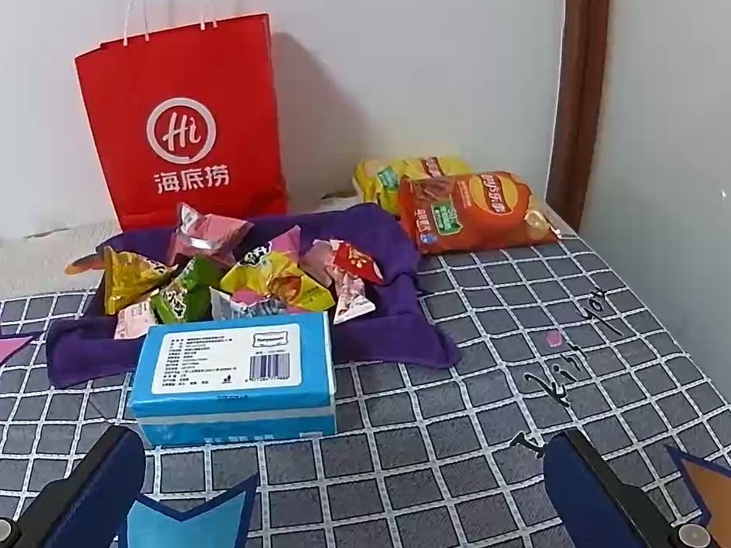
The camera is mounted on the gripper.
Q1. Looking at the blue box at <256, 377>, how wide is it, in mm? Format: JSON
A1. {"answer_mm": 97}

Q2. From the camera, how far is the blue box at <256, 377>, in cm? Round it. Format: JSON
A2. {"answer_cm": 34}

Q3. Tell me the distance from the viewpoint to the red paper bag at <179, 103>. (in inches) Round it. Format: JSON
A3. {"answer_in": 19}

